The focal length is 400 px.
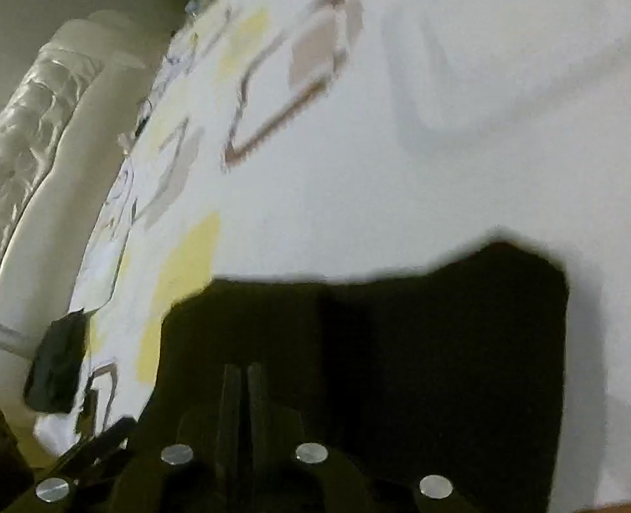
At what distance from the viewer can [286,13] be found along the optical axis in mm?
628

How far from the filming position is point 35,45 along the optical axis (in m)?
1.451

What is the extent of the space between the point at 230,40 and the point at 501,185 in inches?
34.31

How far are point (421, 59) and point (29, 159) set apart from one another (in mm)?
1426

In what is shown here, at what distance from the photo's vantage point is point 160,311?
1.716 ft

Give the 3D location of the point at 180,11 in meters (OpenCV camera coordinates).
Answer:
(-0.788, -1.599, 2.120)

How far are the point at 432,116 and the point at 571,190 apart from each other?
0.127 m

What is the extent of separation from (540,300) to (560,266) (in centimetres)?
5.2

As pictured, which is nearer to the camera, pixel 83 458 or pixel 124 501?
pixel 124 501

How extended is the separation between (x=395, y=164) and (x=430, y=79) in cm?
8.1

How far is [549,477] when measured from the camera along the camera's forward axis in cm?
10.6

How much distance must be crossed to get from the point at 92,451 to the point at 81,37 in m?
1.849

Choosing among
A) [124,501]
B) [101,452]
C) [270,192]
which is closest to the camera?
[124,501]

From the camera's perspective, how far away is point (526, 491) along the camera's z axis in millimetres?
105

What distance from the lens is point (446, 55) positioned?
11.13 inches

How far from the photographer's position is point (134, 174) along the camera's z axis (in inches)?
44.18

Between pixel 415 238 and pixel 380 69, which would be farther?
pixel 380 69

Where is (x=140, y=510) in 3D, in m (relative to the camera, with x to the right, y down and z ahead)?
(-0.026, 0.041, 0.050)

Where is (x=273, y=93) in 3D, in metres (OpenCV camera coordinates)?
(-0.051, -0.224, 0.516)

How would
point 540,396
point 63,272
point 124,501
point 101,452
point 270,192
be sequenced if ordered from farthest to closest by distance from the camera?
1. point 63,272
2. point 270,192
3. point 101,452
4. point 540,396
5. point 124,501

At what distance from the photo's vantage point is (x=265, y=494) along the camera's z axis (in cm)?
6.1

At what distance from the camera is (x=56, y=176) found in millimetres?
1170
